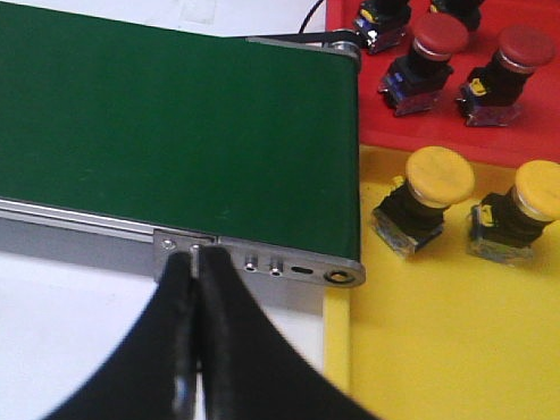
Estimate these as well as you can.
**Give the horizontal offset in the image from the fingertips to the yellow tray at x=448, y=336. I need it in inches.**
Right 5.9 in

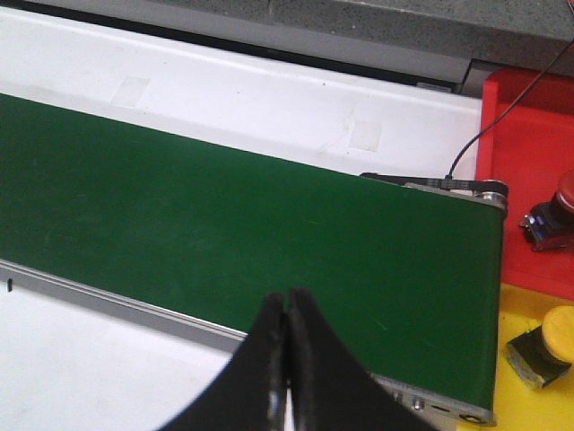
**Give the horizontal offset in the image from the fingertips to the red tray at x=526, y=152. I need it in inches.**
Right 9.6 in

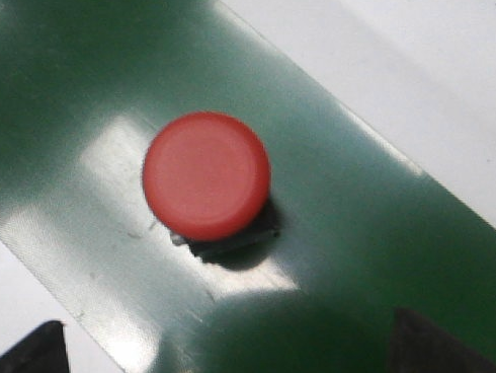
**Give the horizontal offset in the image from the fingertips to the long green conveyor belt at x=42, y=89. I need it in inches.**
Left 3.3 in

